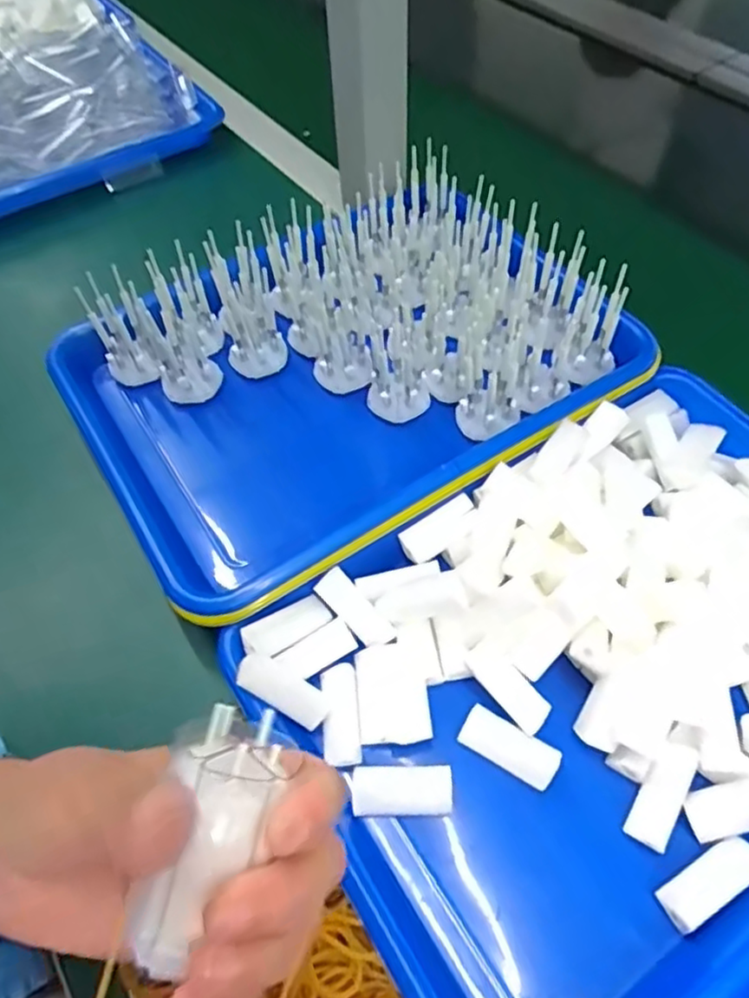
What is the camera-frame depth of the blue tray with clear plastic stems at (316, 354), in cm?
42.6
